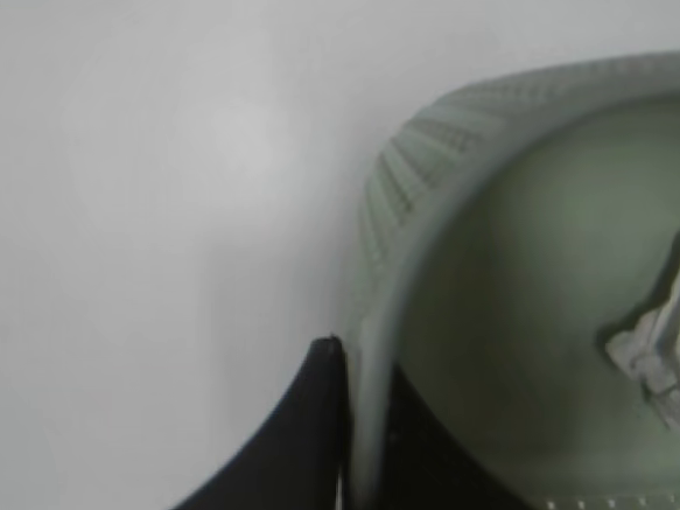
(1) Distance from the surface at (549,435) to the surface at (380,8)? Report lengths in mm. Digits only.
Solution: 161
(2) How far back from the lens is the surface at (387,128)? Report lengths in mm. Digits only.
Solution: 220
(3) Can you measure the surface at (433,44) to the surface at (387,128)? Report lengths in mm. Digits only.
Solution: 35
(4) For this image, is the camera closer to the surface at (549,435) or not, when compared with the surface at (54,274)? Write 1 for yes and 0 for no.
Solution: 1
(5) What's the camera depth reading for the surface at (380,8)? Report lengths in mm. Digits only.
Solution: 213
